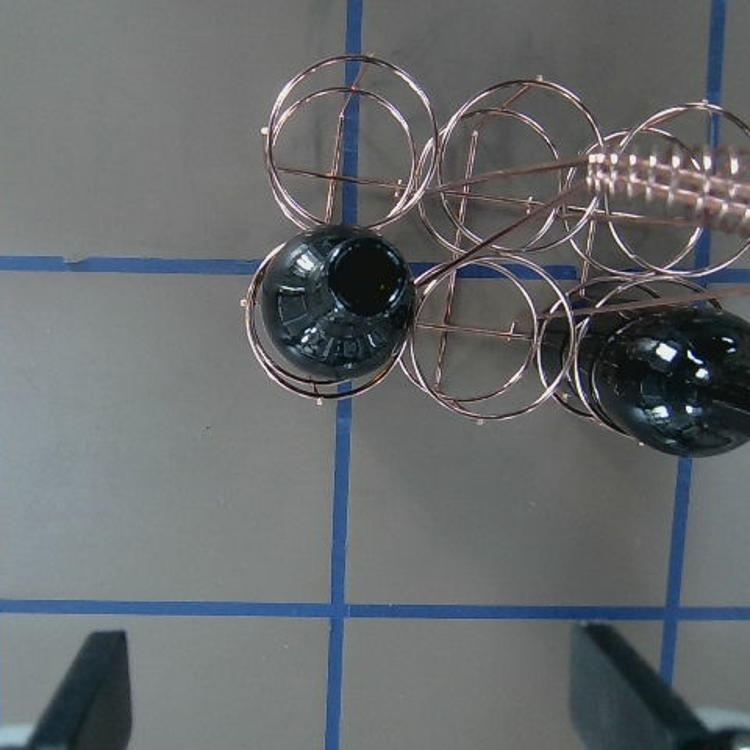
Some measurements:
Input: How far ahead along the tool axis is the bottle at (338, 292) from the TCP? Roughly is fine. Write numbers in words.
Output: Three inches.
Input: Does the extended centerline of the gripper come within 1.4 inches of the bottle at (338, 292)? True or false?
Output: False.
